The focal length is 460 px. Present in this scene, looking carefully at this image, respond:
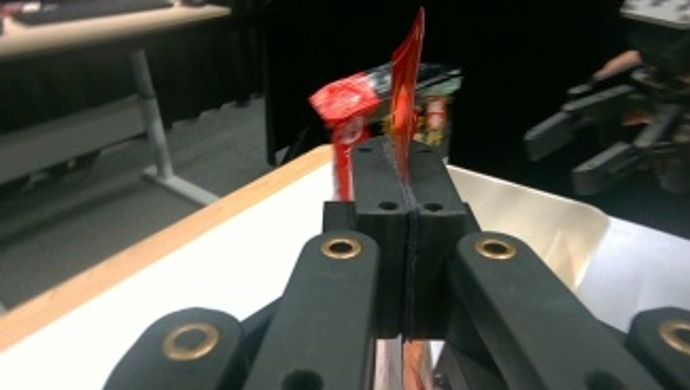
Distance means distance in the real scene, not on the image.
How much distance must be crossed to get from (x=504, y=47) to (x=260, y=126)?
158.8cm

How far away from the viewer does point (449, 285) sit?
0.288 feet

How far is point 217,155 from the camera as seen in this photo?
7.110 feet

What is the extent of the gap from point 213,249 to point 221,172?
155.5cm

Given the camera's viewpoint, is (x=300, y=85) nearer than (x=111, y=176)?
Yes

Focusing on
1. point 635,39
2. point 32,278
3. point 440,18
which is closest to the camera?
point 635,39

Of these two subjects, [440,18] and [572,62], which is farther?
[440,18]

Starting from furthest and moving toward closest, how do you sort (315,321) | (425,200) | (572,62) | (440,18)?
(440,18), (572,62), (425,200), (315,321)

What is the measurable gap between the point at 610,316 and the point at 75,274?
155.0 cm

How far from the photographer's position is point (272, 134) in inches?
66.48

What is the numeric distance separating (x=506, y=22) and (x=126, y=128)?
4.688ft

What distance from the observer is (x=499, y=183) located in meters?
0.461

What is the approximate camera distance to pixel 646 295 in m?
0.444

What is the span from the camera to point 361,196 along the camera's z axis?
94 mm

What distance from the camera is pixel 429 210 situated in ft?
0.297

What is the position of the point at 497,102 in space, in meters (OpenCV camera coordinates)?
(0.408, -0.247, 1.213)

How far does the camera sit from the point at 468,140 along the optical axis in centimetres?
130.5

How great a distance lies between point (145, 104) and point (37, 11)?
0.476 meters

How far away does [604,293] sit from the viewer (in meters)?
0.451

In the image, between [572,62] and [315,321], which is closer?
[315,321]

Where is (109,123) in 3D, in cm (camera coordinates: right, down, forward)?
(-88.2, -26.7, 174.2)

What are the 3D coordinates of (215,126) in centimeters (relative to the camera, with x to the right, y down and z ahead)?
(-69.6, -37.2, 249.9)

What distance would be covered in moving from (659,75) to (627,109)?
31mm
